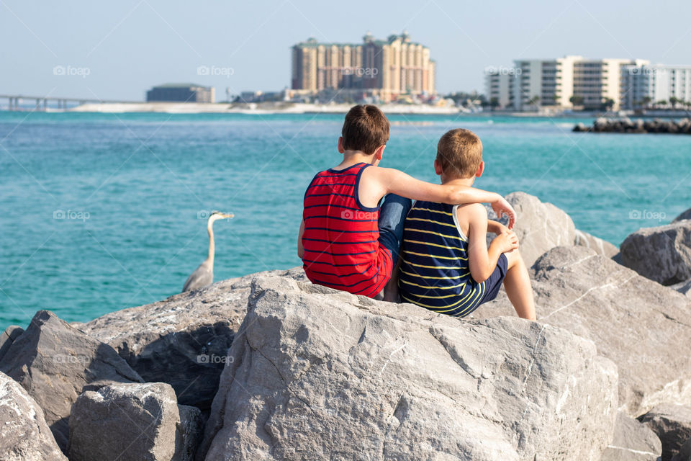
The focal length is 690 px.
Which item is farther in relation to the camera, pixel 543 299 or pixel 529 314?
pixel 543 299

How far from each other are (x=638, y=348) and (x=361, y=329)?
2556 mm

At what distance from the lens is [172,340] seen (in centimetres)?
450

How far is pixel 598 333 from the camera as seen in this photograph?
4836mm

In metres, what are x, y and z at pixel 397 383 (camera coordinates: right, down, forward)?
(0.24, 0.69, 3.11)

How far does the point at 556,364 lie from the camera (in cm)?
325

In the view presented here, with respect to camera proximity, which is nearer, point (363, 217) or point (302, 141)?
point (363, 217)

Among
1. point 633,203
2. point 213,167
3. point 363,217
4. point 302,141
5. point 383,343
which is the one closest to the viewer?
point 383,343

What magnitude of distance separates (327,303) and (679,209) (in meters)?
19.4

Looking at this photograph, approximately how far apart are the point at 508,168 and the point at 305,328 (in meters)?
32.3

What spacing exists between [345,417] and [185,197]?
65.3 feet

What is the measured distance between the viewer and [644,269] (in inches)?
280

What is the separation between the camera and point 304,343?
3.17m

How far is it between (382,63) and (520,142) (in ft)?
82.7

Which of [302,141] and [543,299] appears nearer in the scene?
[543,299]

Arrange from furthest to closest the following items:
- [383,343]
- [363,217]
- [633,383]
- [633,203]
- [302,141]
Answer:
1. [302,141]
2. [633,203]
3. [633,383]
4. [363,217]
5. [383,343]

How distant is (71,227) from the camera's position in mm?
17641

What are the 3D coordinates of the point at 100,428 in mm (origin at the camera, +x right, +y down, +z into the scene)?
(-1213, 981, 3393)

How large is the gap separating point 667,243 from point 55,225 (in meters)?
15.1

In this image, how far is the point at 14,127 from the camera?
74750mm

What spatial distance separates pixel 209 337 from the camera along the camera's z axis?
4.43 m

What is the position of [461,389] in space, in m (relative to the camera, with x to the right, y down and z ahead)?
(0.54, 0.73, 3.16)

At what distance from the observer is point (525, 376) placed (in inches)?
127
